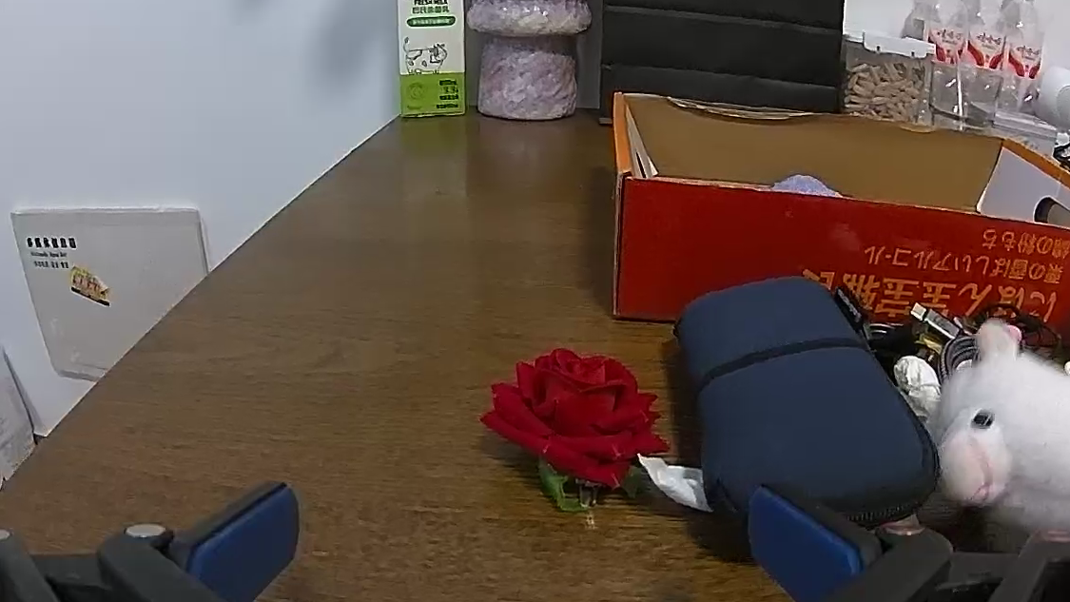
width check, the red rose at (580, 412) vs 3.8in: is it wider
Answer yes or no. No
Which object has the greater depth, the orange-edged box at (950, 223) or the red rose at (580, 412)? The orange-edged box is deeper.
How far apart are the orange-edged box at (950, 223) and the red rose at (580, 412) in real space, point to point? Approximately 21.0cm.
